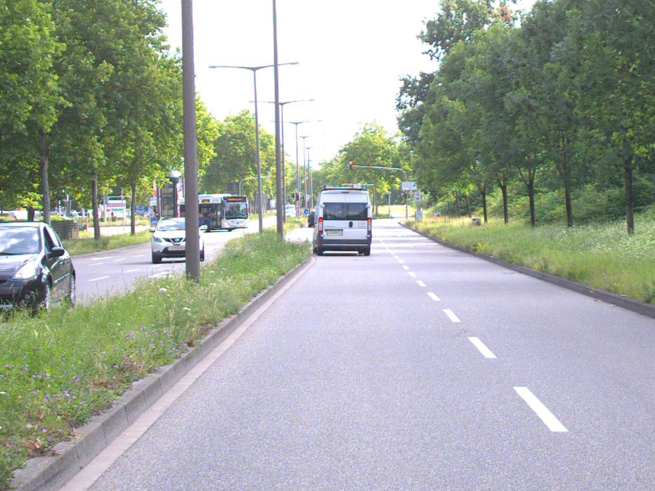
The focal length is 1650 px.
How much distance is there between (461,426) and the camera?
39.0ft

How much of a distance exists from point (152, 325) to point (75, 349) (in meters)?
3.26

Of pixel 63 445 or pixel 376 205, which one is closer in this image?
pixel 63 445

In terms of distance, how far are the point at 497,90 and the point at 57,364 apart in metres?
57.9

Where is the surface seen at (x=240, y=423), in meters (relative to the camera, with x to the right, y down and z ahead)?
(-0.64, 1.30, 12.11)

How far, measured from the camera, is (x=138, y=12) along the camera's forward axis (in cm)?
7596

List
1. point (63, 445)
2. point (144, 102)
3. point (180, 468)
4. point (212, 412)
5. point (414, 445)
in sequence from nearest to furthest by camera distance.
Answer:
point (63, 445)
point (180, 468)
point (414, 445)
point (212, 412)
point (144, 102)

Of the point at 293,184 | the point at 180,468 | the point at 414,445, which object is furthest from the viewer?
the point at 293,184

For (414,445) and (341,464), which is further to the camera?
(414,445)

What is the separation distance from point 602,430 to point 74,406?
148 inches

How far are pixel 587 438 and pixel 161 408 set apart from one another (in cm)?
343

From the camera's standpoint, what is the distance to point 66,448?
9323 mm

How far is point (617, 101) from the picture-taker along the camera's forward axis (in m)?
41.7

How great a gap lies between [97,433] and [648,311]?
17.2 m

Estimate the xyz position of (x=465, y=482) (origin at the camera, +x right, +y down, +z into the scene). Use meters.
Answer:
(0.81, 1.38, 9.64)

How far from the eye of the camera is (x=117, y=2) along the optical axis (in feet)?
248

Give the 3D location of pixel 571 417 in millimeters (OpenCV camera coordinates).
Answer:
(1851, 1296, 12480)

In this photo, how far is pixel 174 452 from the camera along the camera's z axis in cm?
1059

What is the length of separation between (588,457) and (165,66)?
6855cm

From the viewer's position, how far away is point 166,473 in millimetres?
9862

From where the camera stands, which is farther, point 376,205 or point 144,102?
point 144,102

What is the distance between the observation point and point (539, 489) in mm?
9214

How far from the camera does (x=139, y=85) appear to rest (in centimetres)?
7936
